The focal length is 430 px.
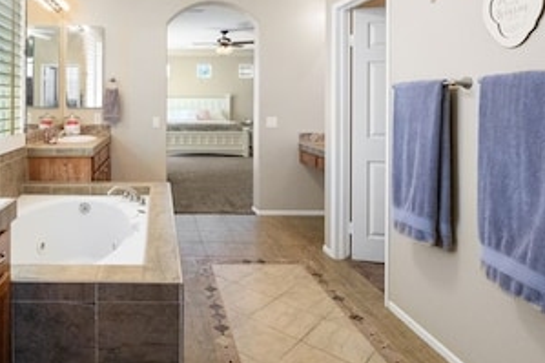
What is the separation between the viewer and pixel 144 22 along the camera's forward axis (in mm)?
4158

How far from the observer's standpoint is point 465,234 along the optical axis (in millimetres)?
2421

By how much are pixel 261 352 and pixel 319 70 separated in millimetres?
3196

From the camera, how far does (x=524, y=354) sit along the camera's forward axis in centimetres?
217

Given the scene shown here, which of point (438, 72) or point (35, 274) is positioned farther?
point (438, 72)

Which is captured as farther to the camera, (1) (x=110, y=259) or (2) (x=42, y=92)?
(2) (x=42, y=92)

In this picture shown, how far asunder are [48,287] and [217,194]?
427 centimetres

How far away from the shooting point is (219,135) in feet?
32.4

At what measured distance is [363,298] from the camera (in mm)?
3201

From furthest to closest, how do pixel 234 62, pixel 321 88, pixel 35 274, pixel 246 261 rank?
pixel 234 62, pixel 321 88, pixel 246 261, pixel 35 274

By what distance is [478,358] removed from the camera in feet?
7.92

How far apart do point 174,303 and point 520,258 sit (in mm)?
1296

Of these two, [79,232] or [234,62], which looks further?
[234,62]

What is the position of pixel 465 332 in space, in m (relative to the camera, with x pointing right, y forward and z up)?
(0.82, 2.47, -0.66)

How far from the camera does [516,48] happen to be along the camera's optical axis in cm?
200

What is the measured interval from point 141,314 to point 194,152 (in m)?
8.39

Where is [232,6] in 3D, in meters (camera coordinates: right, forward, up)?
(-0.44, 4.45, 1.88)

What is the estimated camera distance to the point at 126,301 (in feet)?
5.21

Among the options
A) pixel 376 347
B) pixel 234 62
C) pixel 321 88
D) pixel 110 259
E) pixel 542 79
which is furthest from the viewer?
pixel 234 62

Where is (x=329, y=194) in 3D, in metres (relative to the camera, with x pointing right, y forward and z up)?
(0.38, 3.81, -0.07)

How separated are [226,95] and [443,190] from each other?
8767 millimetres

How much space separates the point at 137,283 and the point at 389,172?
1835 mm

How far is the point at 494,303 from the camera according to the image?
7.49 ft
